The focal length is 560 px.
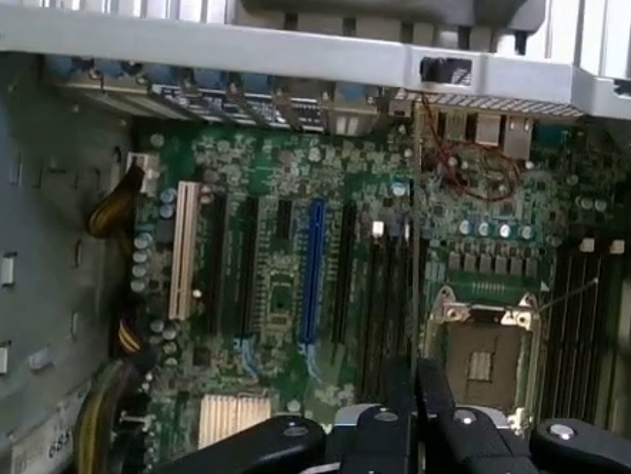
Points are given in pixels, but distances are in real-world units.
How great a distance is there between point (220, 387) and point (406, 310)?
0.132 meters

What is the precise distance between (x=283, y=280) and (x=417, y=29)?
0.193 m

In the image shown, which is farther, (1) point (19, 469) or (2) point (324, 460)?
(1) point (19, 469)

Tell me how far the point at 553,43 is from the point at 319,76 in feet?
0.794

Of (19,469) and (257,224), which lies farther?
(257,224)

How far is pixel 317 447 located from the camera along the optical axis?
0.101 metres

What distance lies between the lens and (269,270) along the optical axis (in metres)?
0.372

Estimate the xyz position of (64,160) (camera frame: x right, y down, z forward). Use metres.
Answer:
(-0.124, -0.038, 0.290)

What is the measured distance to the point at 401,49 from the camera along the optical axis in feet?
0.686

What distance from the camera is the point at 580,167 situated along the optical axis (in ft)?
1.175

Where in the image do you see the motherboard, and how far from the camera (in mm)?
(339, 286), 368 mm

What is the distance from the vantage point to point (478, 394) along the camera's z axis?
372 millimetres

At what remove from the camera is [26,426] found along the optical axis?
281 mm

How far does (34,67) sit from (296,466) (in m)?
0.223

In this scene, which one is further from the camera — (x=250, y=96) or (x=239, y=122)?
(x=239, y=122)

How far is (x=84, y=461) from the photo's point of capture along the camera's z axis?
30.1 cm

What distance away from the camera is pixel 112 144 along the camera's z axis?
34.4cm

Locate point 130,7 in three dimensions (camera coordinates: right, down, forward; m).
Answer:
(-0.122, -0.152, 0.379)
